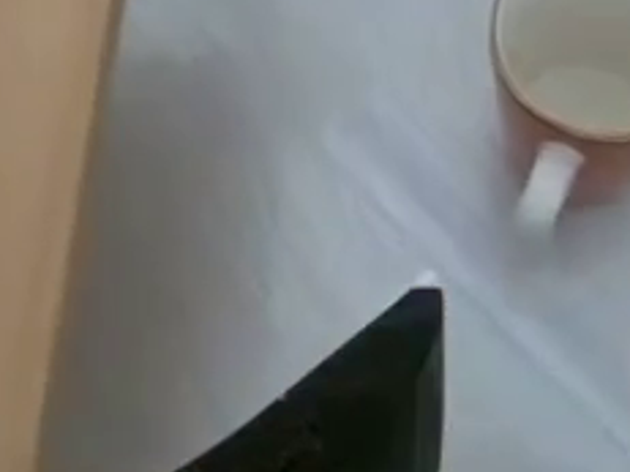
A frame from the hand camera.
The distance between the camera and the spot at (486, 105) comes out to 44.9 cm.
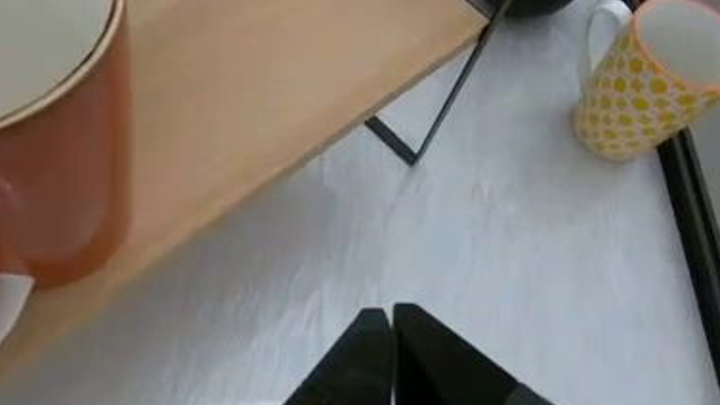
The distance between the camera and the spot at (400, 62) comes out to 32.5 cm.
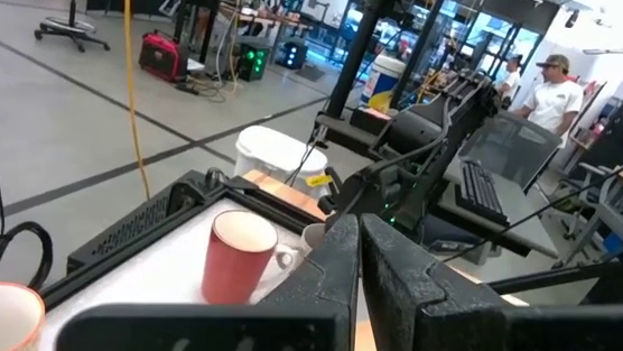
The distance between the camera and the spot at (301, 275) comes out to 6.8 cm.
